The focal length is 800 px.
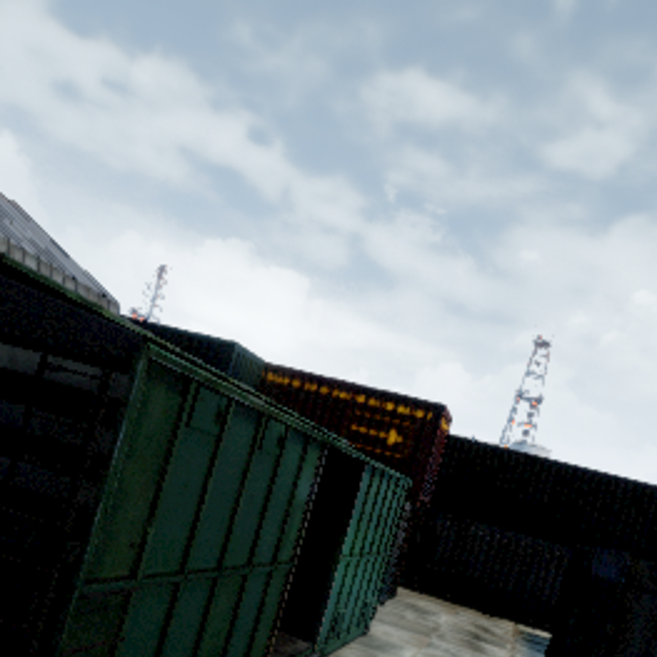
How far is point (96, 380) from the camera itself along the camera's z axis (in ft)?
17.0

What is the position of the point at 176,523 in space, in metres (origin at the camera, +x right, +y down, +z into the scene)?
(-1.23, 1.60, 6.21)

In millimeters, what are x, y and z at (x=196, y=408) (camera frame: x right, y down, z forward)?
(-1018, 659, 6067)

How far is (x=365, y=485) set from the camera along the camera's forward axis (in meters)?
12.9

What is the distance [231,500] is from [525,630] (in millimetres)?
21446

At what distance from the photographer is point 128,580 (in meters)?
5.52

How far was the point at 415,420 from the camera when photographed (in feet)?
75.6

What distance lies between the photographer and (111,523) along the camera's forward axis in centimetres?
522

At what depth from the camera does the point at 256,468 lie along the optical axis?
774 cm

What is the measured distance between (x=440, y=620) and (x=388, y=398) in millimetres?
6612

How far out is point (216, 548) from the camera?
714 cm

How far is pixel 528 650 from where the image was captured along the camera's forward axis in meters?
21.0

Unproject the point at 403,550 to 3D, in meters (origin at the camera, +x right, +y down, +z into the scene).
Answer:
(2.30, 6.97, 23.83)

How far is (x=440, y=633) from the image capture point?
64.7 feet
